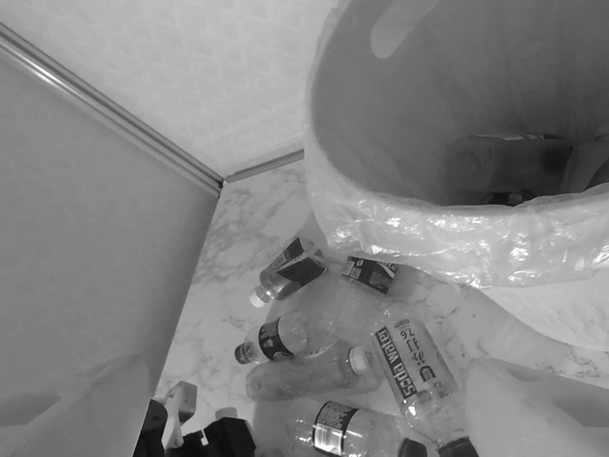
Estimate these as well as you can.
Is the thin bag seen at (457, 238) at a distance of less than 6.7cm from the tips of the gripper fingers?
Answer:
no
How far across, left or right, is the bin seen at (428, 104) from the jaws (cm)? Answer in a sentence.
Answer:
The lateral offset of the bin seen at (428, 104) from the gripper fingertips is 10.7cm to the right.
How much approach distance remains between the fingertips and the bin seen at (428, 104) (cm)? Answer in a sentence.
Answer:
For the fingertips to be even with the bin seen at (428, 104), the arm must advance 28.1cm.
